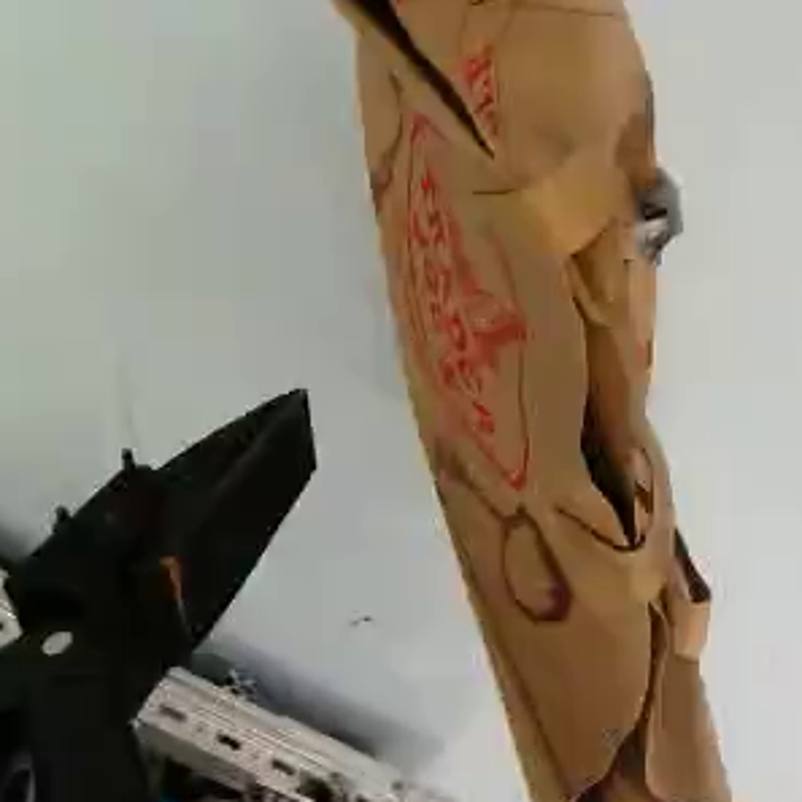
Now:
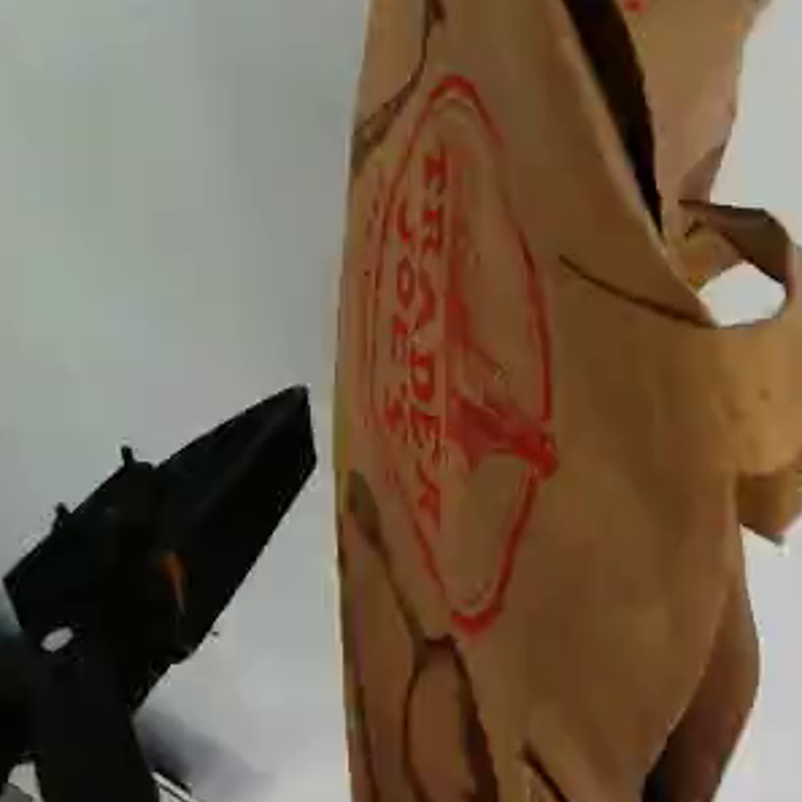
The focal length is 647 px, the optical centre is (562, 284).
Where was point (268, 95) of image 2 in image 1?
[301, 178]
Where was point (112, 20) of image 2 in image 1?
[176, 154]
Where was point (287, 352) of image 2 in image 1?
[364, 373]
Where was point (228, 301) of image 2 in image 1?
[310, 344]
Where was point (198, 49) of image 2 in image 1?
[243, 159]
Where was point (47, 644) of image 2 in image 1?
on the gripper
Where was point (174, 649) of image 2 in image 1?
on the gripper
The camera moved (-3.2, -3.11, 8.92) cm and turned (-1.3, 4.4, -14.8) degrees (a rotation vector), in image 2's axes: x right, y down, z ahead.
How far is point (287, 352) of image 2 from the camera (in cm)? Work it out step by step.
Same point in image 1: (364, 373)
Lens distortion: small
Without the rotation = (364, 373) rotated by (1.3, -4.4, 14.8) degrees = (294, 299)
Disparity in y = 299 - 352 = -53 px
Pixels from centre = 299 - 284 = 15 px
Depth = (focal length * move down - pixels from centre * move ahead) / disparity = (647 * (-3.11) - 15 * 8.92) / (-53) = (-2012.17 - 133.8) / (-53) = -2145.97 / (-53) = 40.5 cm
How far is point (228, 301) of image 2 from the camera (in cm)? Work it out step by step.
Same point in image 1: (310, 344)
Lens distortion: small
Without the rotation = (310, 344) rotated by (1.3, -4.4, 14.8) degrees = (246, 256)
Disparity in y = 256 - 301 = -45 px
Pixels from centre = 256 - 284 = -28 px
Depth = (focal length * move down - pixels from centre * move ahead) / disparity = (647 * (-3.11) - (-28) * 8.92) / (-45) = (-2012.17 - (-249.76)) / (-45) = -1762.41 / (-45) = 39.2 cm
